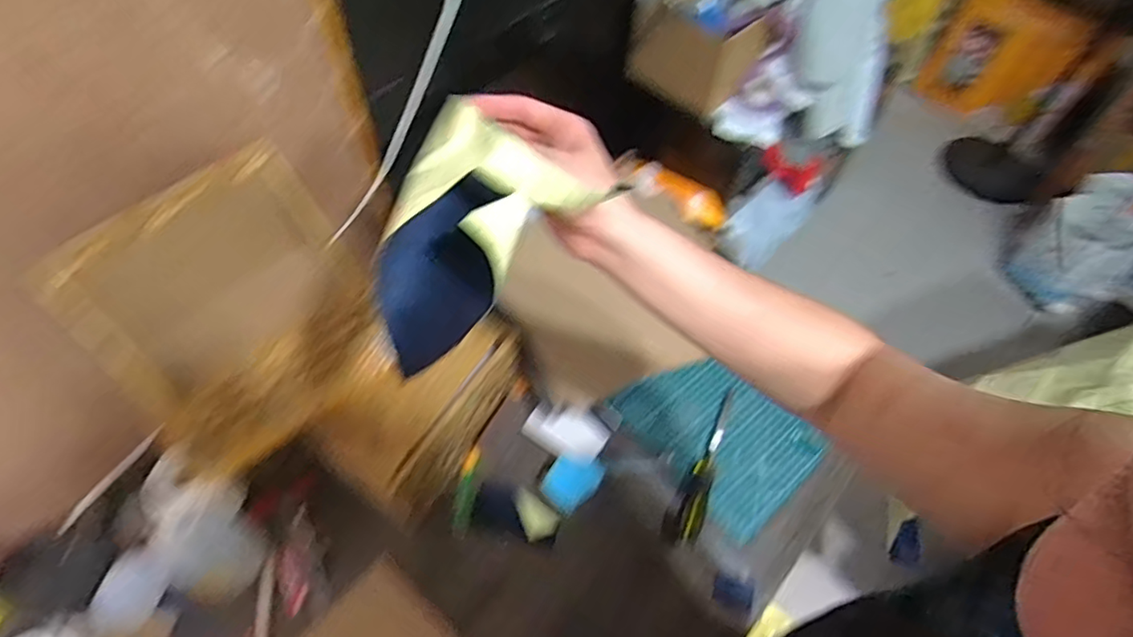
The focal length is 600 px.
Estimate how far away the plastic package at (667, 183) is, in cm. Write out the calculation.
Edges: (615, 163), (727, 219)
Physical size ≈ 27.3 cm
Apparent size = √((727 - 615)² + (219 - 163)²) = 125 px
Depth = focal length × physical size / apparent size = 600 × 27.3 / 125 = 131.0 cm
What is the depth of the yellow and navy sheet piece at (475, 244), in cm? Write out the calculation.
Edges: (403, 376), (613, 182)
Physical size ≈ 17.1 cm
Apparent size = √((613 - 403)² + (376 - 182)²) = 286 px
Depth = focal length × physical size / apparent size = 600 × 17.1 / 286 = 35.9 cm
